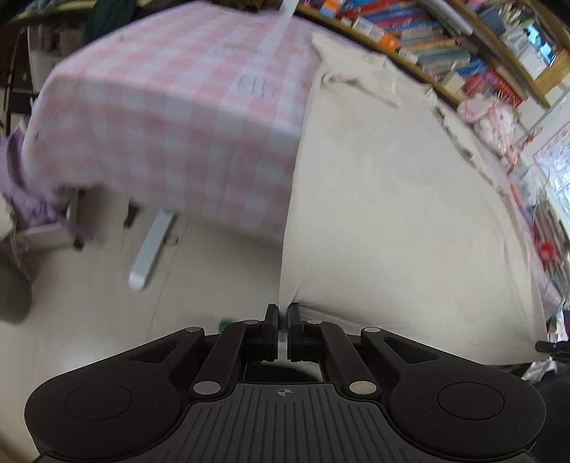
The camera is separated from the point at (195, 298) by 81.0 cm.
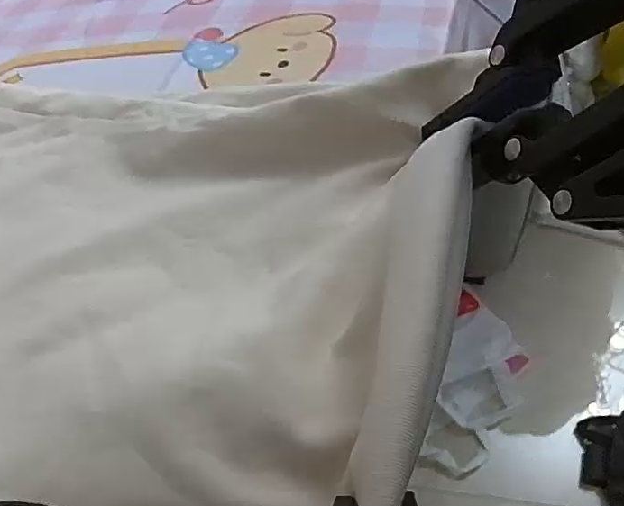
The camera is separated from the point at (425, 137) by 22.9 cm.
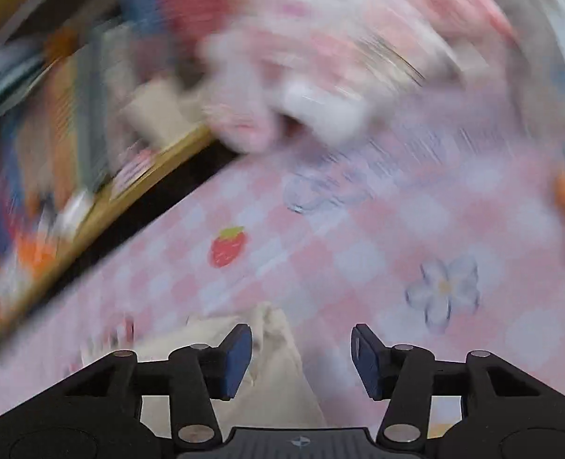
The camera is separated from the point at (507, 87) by 23.9 cm.
